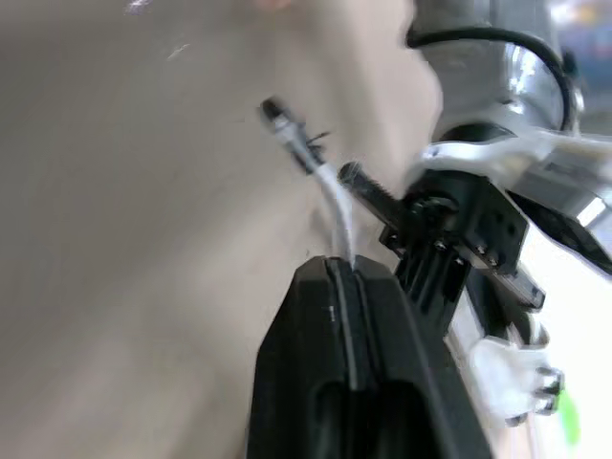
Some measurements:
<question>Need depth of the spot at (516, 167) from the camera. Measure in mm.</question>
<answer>Looks like 136 mm.</answer>
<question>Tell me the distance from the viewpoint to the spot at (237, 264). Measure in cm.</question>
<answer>15.9 cm from the camera.</answer>
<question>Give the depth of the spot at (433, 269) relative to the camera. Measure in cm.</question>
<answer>Approximately 14.9 cm.</answer>
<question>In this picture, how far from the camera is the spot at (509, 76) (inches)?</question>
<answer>Roughly 7.2 in from the viewpoint.</answer>
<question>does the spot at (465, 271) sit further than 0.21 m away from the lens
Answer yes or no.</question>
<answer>no</answer>
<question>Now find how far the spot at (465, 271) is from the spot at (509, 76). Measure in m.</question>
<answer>It comes to 0.105 m.</answer>
